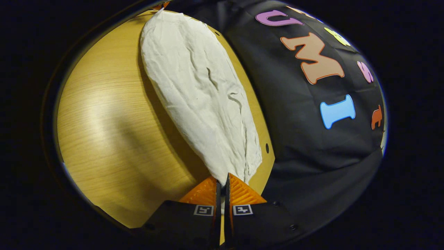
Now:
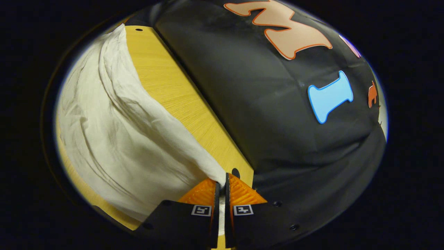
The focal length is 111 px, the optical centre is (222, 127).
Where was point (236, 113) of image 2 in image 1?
[276, 111]
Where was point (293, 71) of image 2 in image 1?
[313, 91]
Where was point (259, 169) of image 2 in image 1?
[280, 157]
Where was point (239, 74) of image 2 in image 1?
[282, 88]
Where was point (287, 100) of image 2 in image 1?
[305, 108]
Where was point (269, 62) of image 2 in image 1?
[299, 84]
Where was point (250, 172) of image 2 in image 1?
[272, 160]
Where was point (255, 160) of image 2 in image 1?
[279, 146]
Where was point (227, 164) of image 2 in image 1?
[264, 137]
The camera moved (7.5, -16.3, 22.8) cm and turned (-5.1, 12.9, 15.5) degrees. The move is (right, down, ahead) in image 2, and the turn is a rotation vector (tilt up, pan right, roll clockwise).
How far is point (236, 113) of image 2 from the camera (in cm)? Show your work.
In image 1: (276, 111)
Lens distortion: too large to triangulate
Estimated depth: about 37.6 cm
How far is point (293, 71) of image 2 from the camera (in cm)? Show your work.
In image 1: (313, 91)
Lens distortion: too large to triangulate
Estimated depth: about 23.9 cm
